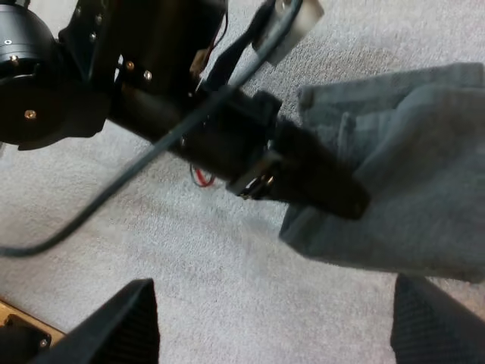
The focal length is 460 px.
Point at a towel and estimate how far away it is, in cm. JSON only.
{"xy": [409, 189], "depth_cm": 32.6}
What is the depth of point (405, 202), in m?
0.326
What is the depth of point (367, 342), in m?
0.343
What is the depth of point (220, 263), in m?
0.420
